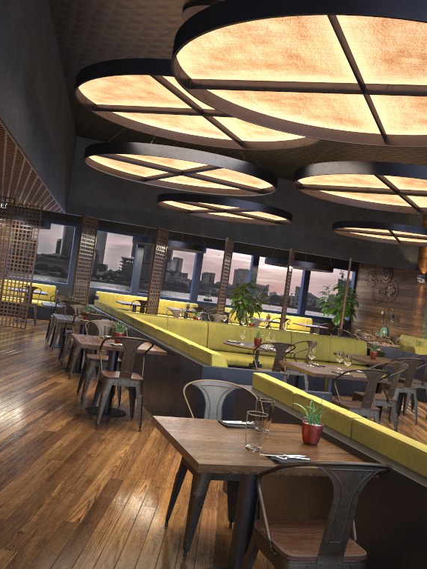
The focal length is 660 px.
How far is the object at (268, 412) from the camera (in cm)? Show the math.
Edge pixels: (269, 398), (265, 434)
Real size ≈ 19.4 cm
Size in the image = sqrt((269 - 265)^2 + (434 - 398)^2) = 36 px
Depth = focal length * real size / size in the image = 660 * 19.4 / 36 = 355.7 cm
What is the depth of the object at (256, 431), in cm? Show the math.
Edge pixels: (257, 411), (252, 451)
Real size ≈ 19.5 cm
Size in the image = sqrt((257 - 252)^2 + (451 - 411)^2) = 40 px
Depth = focal length * real size / size in the image = 660 * 19.5 / 40 = 321.8 cm
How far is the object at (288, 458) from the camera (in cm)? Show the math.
Edge pixels: (268, 458), (310, 459)
Real size ≈ 19.5 cm
Size in the image = sqrt((310 - 268)^2 + (459 - 458)^2) = 42 px
Depth = focal length * real size / size in the image = 660 * 19.5 / 42 = 306.4 cm
